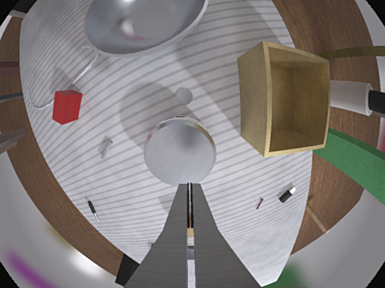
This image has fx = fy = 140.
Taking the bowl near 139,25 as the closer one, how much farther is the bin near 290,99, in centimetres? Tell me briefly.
3.7 cm, approximately.

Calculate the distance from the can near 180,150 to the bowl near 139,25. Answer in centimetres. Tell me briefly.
approx 17.3 cm

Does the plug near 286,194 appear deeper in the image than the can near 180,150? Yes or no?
Yes.

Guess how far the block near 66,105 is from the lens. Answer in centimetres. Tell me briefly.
Somewhere near 13.1 cm.

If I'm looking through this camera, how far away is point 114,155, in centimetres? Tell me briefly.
Around 19.1 cm.

